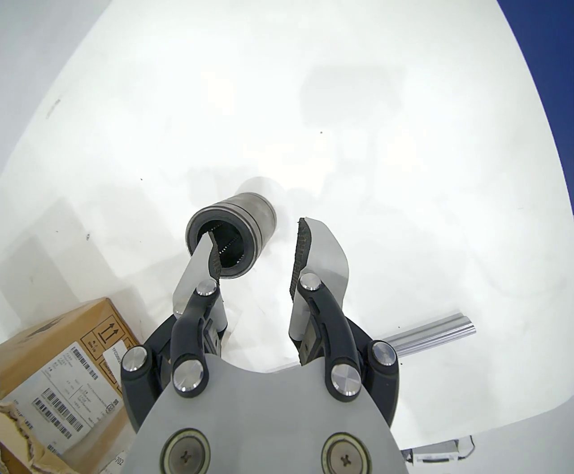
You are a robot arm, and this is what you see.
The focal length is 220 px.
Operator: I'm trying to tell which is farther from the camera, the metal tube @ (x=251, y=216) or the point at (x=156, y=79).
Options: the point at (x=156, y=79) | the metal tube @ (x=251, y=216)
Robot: the point at (x=156, y=79)
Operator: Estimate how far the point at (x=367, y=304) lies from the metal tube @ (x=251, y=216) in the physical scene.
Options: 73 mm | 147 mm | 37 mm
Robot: 147 mm
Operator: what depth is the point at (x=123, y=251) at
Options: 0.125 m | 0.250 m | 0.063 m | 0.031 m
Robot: 0.250 m
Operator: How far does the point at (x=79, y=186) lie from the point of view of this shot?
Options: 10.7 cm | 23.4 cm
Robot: 23.4 cm
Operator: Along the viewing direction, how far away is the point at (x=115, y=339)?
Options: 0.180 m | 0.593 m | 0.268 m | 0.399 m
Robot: 0.268 m
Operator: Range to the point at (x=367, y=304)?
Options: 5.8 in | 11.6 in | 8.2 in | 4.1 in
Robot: 8.2 in
